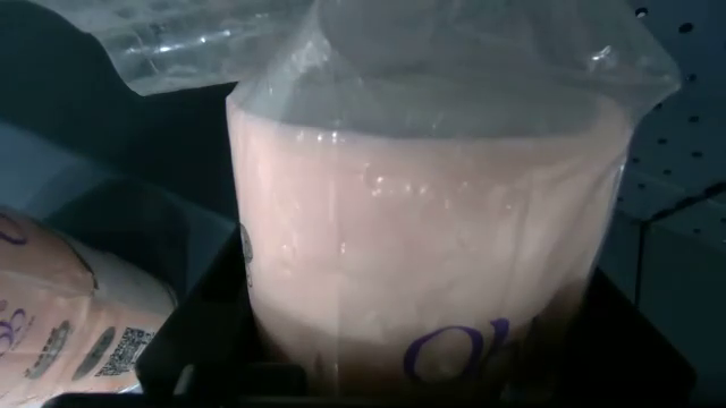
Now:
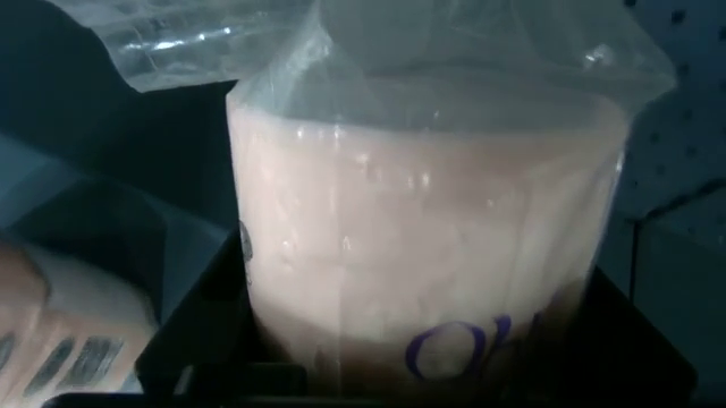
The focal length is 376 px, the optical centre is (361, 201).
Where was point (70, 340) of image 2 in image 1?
[112, 329]
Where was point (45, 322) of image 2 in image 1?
[93, 312]
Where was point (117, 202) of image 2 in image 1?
[140, 199]
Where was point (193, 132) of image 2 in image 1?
[211, 131]
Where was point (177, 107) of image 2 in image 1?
[195, 107]
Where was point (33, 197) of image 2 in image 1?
[61, 195]
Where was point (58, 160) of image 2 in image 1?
[83, 159]
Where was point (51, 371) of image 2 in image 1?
[96, 357]
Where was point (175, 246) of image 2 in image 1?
[197, 242]
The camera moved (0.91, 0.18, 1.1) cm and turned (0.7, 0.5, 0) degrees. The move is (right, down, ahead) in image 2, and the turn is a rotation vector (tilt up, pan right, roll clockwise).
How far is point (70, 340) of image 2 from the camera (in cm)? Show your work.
Same point in image 1: (112, 329)
Lens distortion: small
Without the rotation = (112, 329) rotated by (-0.7, -0.5, 0) degrees = (106, 335)
Parallax in x = 106 − 70 = 36 px
Pixels from centre = 106 − 361 = -255 px
Depth = (focal length × move right − pixels from centre × move ahead) ÷ parallax = (376 × 0.91 − (-255) × 1.1) ÷ 36 = (342.16 − (-280.5)) ÷ 36 = 622.66 ÷ 36 = 17.3 cm
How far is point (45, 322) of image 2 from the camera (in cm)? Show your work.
Same point in image 1: (93, 312)
Lens distortion: small
Without the rotation = (93, 312) rotated by (-0.7, -0.5, 0) degrees = (87, 318)
Parallax in x = 87 − 45 = 42 px
Pixels from centre = 87 − 361 = -274 px
Depth = (focal length × move right − pixels from centre × move ahead) ÷ parallax = (376 × 0.91 − (-274) × 1.1) ÷ 42 = (342.16 − (-301.4)) ÷ 42 = 643.56 ÷ 42 = 15.3 cm
